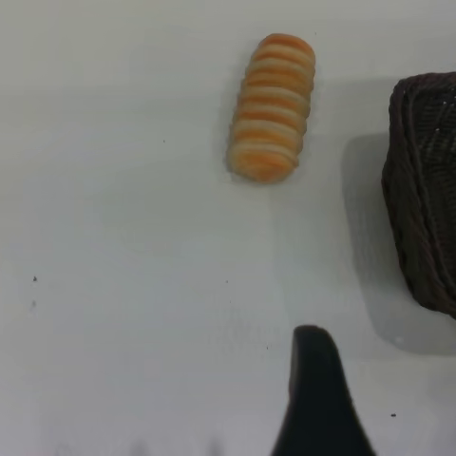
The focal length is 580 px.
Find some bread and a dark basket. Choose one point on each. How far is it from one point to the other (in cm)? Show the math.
Bread: pixel (274, 102), depth ≈ 50.8 cm
Dark basket: pixel (446, 166), depth ≈ 52.3 cm
Difference across the image ≈ 16.5 cm
Depth difference = 52.3 − 50.8 = 1.5 cm
Straight-line distance = √(difference across the image² + depth difference²) = √(16.5² + 1.5²) = 16.6 cm
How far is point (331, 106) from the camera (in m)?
0.556
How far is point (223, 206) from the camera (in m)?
0.508
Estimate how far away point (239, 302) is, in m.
0.477
